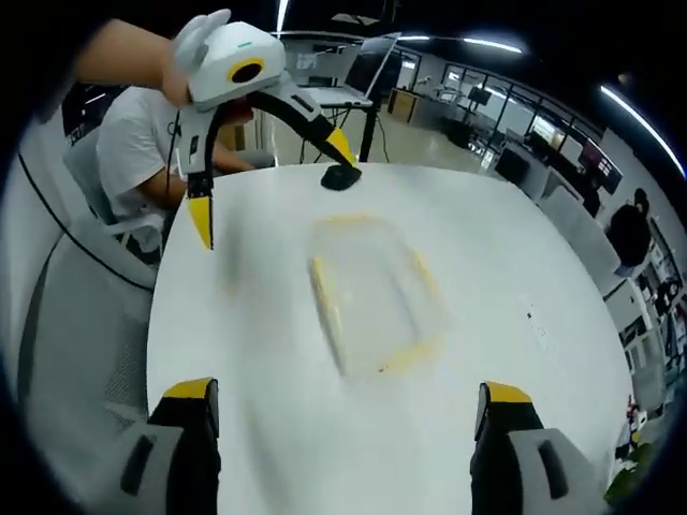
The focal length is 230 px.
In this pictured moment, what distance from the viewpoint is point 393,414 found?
0.665 feet

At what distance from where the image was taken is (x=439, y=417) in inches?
7.91

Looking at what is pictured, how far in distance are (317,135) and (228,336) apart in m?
0.240

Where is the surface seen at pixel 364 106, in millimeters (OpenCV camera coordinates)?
(55, -456, 496)

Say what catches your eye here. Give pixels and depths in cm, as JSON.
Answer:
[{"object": "yellow latches", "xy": [325, 292], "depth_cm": 28.8}]

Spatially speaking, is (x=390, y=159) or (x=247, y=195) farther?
(x=390, y=159)

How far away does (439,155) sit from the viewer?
2.766 metres

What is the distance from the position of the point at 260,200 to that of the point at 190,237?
0.150 m

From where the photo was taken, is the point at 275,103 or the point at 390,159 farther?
the point at 390,159

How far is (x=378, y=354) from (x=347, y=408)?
0.072 m

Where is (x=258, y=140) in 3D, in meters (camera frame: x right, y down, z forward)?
(-0.710, -1.099, 1.536)

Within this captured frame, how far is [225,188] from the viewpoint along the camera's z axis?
414 millimetres

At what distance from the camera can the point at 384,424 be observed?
0.196m

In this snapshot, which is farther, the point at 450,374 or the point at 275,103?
the point at 450,374

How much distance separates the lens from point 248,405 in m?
0.190

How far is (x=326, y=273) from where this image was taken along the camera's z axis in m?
0.307

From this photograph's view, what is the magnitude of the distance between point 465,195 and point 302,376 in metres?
0.578

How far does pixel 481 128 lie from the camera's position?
3230mm
